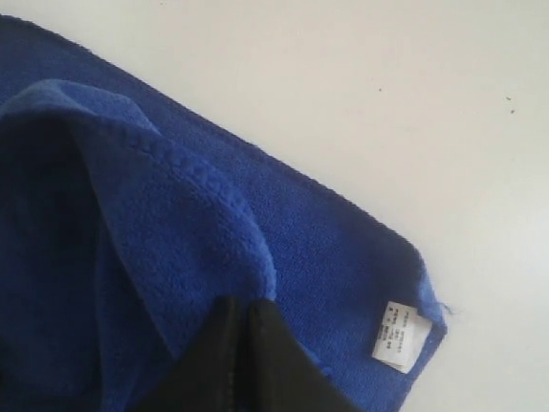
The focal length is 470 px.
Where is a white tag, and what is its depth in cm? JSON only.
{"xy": [401, 335], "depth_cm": 20.5}
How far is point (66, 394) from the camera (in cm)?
18.6
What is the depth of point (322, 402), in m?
0.073
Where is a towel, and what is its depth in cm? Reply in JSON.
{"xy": [177, 211], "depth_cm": 13.0}
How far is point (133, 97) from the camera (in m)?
0.233
